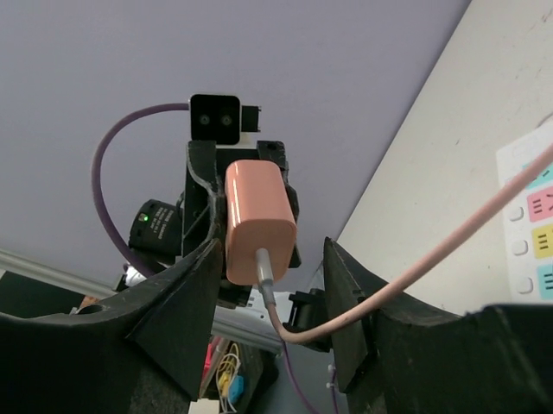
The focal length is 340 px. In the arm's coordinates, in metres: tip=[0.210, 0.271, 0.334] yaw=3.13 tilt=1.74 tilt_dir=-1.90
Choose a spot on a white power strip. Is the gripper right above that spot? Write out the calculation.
White power strip: at (529, 215)
Going straight down, the gripper lands at: (271, 247)
Offset right in the picture ≈ 0.036 m
Offset up in the picture ≈ 0.194 m
Picture right, in the arm's axes = (cos(yaw), sin(yaw)) = (cos(3.13), sin(3.13)) = (-1.000, 0.012)
Picture up, in the arm's axes = (-sin(yaw), cos(yaw)) = (-0.012, -1.000)
Move = offset right · picture right + offset up · picture up = 0.036 · (-1.000, 0.012) + 0.194 · (-0.012, -1.000) = (-0.038, -0.194) m
Target = tip + move = (0.210, 0.271) + (-0.038, -0.194) = (0.172, 0.077) m
Distance to move = √((-0.038)² + (-0.194)²) = 0.198 m
Lined up (within 0.02 m)? 0.198 ≥ 0.02, so no
